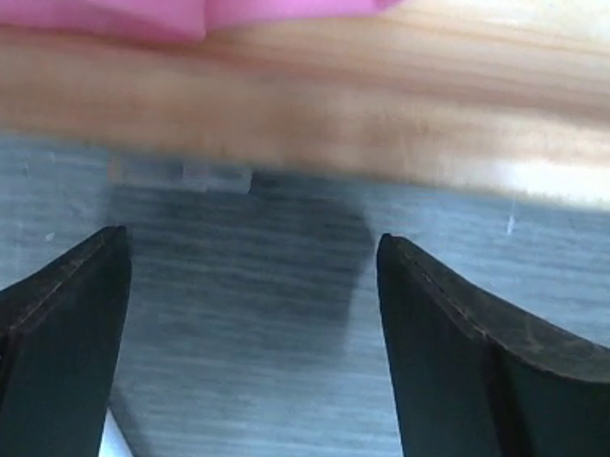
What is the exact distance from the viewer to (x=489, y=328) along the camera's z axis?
0.304ft

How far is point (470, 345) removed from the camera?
89mm

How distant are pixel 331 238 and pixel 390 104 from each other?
60 millimetres

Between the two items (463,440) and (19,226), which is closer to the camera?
(463,440)

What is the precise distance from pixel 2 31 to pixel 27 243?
0.161 feet

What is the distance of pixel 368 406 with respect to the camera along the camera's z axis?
0.168 meters

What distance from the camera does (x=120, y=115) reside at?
9.5 cm

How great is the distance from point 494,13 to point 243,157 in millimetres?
86

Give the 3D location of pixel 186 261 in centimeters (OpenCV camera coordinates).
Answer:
(-2.9, 0.8, 15.2)

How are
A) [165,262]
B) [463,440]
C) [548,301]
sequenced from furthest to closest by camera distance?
[548,301] → [165,262] → [463,440]

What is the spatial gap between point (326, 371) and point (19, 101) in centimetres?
10.3

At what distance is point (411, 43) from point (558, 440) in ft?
0.349

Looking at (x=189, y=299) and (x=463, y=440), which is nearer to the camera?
(x=463, y=440)

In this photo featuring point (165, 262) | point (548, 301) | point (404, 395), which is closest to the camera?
point (404, 395)

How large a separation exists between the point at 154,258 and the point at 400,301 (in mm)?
60

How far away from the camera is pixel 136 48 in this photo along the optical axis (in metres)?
0.134

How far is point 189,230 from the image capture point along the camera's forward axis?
151 millimetres

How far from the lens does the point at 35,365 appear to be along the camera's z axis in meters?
0.088

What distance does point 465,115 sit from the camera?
0.106 meters

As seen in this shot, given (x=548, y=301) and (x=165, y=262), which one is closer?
(x=165, y=262)

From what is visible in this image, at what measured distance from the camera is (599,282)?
0.174 metres

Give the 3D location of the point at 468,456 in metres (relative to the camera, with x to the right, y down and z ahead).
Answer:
(0.023, 0.031, 0.091)

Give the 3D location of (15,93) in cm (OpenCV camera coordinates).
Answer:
(-4.4, -2.1, 9.1)
